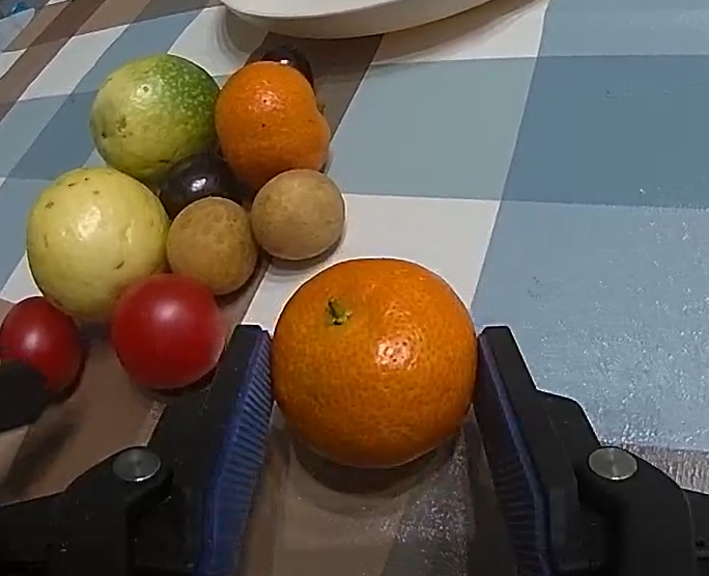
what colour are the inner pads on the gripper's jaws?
the inner pads are blue.
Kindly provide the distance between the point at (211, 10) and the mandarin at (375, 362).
0.282 m
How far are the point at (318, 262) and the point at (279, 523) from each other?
0.078 m
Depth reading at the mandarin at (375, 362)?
0.112 m
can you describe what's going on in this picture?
a black gripper is closed around a piece of citrus fruit on a table with a checked cloth. a bunch of other small round fruits sit together to the left, and the edge of a pale dish shows at the top.
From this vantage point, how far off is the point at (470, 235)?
0.176 m
